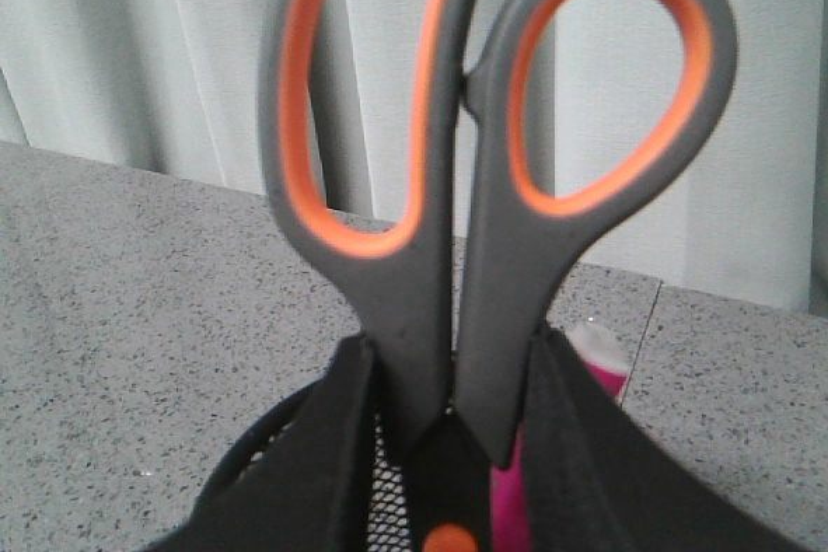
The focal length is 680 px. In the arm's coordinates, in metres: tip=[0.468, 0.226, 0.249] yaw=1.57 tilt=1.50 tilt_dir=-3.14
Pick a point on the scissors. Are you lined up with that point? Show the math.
Scissors: pixel (450, 411)
Going straight down, the gripper lands at: (457, 387)
Offset right in the picture: about -0.001 m
Offset up in the picture: about -0.010 m
Picture right, in the arm's axes = (cos(yaw), sin(yaw)) = (cos(1.57), sin(1.57)) = (0.001, 1.000)
Picture up, in the arm's axes = (-sin(yaw), cos(yaw)) = (-1.000, 0.001)
Move = offset right * picture right + offset up * picture up = -0.001 * (0.001, 1.000) + (-0.010) * (-1.000, 0.001) = (0.010, -0.001) m
Goal = tip + move = (0.468, 0.226) + (0.010, -0.001) = (0.478, 0.225) m
Distance to move = sqrt(0.010^2 + (-0.001)^2) = 0.010 m
Lined up (within 0.02 m)? 0.010 < 0.02, so yes
